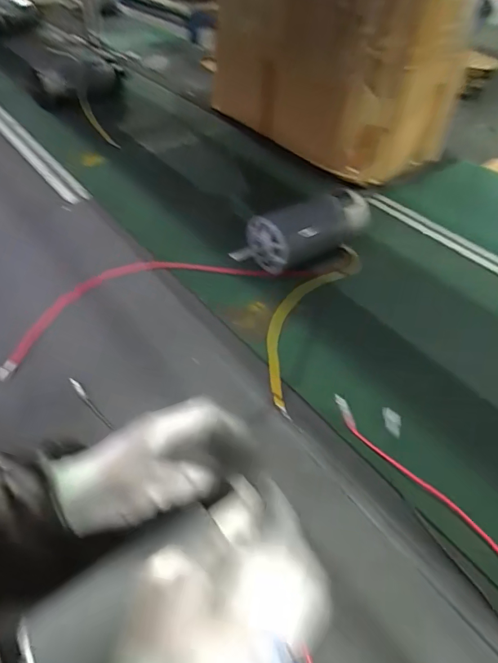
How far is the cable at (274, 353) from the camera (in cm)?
52.3
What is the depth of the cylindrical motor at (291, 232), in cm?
60.7
